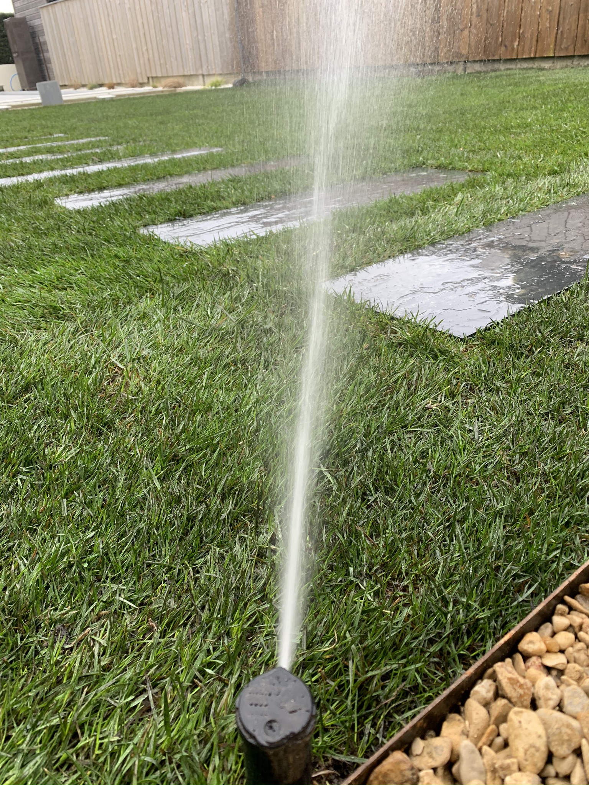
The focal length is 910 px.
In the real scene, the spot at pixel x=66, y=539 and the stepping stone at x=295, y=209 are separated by 1.69 metres, point to point.
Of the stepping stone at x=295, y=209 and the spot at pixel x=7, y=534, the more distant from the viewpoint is the stepping stone at x=295, y=209.
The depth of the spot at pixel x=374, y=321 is 1.91 metres.
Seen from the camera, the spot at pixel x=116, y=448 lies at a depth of 1.57 metres.
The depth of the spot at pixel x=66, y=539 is 1.39 metres.
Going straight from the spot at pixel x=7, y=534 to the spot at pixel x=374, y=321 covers 0.87 metres.
